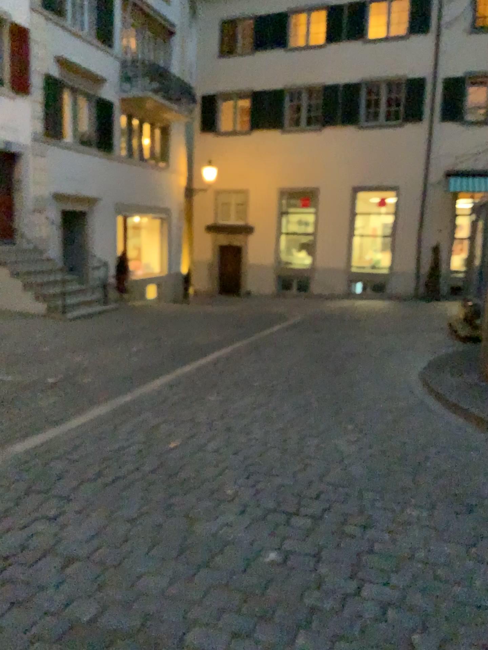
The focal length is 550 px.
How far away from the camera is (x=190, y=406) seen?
15.8ft

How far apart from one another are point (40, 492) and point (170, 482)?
72cm

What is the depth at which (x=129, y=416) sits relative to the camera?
4465mm

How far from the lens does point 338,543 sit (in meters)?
2.61

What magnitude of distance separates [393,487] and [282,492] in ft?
2.25

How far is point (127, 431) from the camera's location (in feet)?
13.4

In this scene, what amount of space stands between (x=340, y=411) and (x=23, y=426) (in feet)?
8.47

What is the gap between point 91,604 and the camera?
2.10 meters

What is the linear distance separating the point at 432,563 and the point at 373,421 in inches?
82.0

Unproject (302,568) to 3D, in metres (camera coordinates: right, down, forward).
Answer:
(0.26, 1.09, 2.38)

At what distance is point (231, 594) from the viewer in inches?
86.0

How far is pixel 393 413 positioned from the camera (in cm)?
475

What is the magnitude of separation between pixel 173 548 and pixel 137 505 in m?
0.48

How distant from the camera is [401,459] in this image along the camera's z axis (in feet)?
12.2

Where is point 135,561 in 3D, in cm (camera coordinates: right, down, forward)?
(-47, 106, 240)

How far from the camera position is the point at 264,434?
4.14 meters

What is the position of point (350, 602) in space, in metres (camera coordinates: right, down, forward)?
(0.43, 1.12, 2.17)
